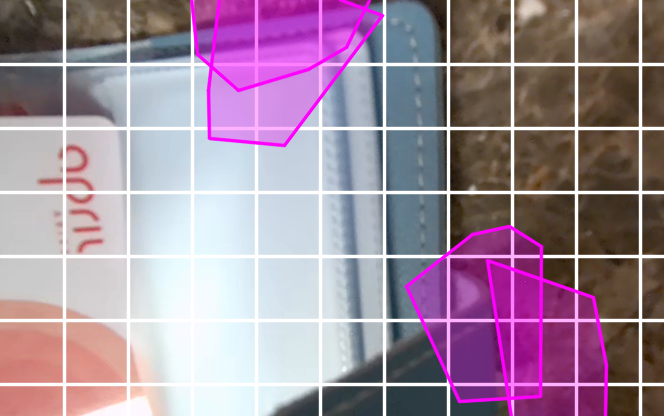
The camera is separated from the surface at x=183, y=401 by 11 centimeters.
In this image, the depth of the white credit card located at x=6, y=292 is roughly 11 centimeters.
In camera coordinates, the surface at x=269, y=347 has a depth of 9 centimeters.
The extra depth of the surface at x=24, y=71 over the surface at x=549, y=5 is 5 centimeters.
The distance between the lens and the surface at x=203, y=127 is 9 centimeters.
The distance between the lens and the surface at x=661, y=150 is 6 centimeters.
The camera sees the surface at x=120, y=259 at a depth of 11 centimeters.
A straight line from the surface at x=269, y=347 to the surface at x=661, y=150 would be 7 centimeters long.
